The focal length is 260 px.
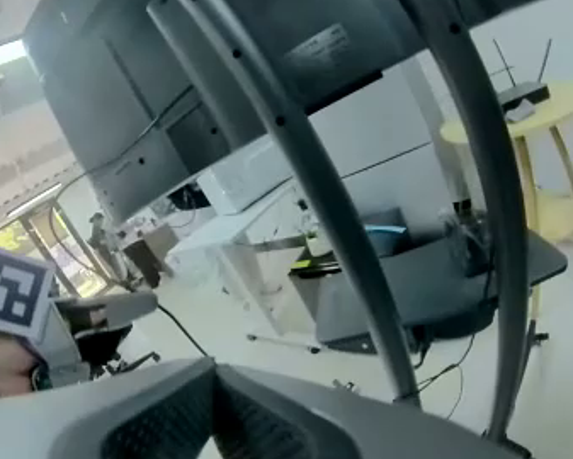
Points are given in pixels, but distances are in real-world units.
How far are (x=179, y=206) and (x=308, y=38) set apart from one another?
149.0cm

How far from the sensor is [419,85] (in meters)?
1.07

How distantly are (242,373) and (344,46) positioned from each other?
0.40 metres

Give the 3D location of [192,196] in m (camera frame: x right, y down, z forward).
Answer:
(-0.583, -0.213, 1.545)

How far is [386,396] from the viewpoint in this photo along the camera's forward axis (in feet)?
3.11

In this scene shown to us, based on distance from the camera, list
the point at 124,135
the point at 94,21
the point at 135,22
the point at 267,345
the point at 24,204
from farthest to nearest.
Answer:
the point at 24,204 → the point at 267,345 → the point at 124,135 → the point at 135,22 → the point at 94,21

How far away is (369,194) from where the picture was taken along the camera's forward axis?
1.25 m

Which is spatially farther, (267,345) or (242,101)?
(267,345)

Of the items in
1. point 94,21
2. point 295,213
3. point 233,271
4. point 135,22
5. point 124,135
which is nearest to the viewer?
point 94,21

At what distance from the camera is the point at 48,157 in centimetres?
297.1

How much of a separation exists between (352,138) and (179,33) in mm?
940

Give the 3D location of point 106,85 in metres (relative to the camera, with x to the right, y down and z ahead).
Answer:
(-0.372, -0.321, 0.422)

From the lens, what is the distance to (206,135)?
0.42m

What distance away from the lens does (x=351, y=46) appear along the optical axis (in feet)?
1.06

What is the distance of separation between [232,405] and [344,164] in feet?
4.05

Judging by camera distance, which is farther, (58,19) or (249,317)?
(249,317)

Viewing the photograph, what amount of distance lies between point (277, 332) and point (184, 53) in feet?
4.72

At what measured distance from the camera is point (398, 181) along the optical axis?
3.847 feet

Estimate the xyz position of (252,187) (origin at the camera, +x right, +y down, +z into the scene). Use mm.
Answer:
(-166, -211, 1287)

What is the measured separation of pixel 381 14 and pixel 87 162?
68.6cm

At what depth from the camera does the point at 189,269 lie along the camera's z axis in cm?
286.8

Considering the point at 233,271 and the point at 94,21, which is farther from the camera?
the point at 233,271

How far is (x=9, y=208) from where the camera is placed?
3106mm
